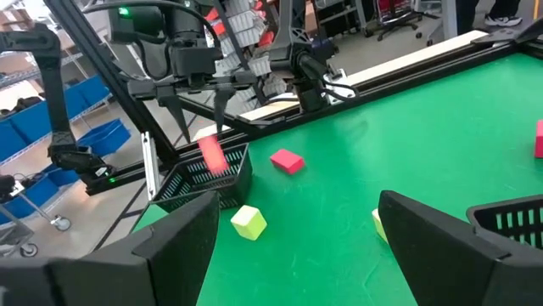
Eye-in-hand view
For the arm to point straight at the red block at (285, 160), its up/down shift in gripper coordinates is 4.4 inches down.
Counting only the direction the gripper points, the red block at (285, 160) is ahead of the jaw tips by 12.7 inches.
